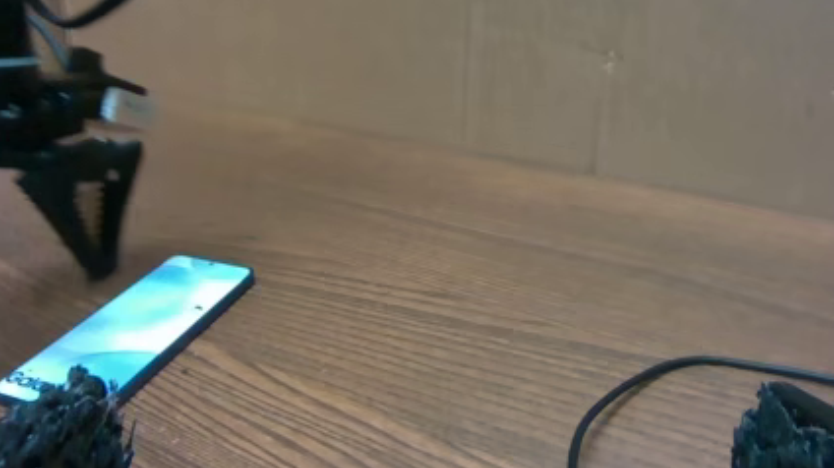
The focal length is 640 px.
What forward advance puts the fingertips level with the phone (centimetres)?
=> 25.6 cm
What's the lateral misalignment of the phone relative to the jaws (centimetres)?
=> left: 19.8 cm
